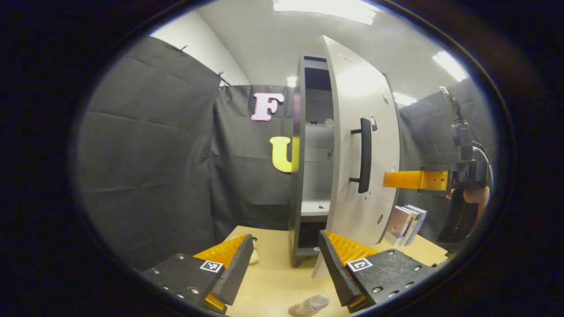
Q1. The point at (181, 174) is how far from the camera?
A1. 776 mm

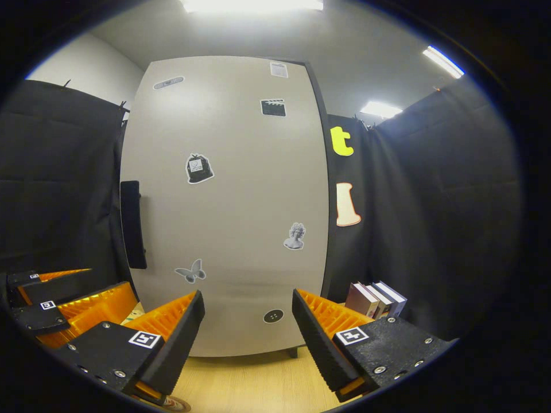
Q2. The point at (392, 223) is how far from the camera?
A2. 890 mm

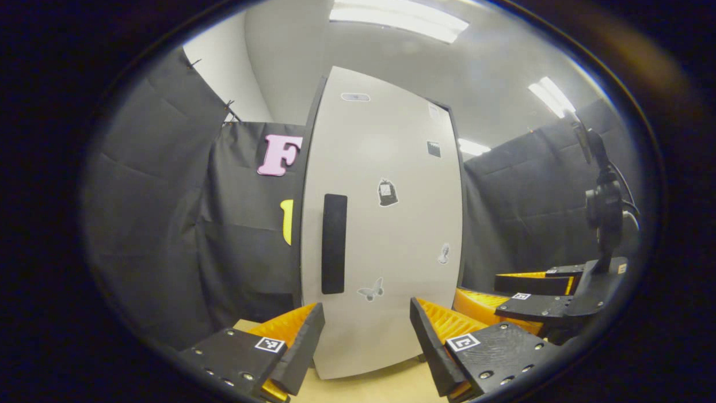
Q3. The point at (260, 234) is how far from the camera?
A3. 877 mm

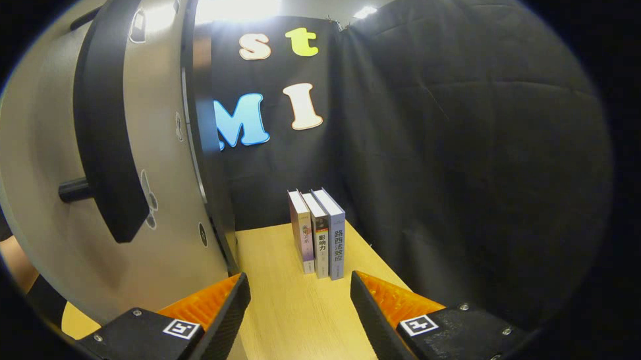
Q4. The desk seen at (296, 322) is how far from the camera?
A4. 355 mm

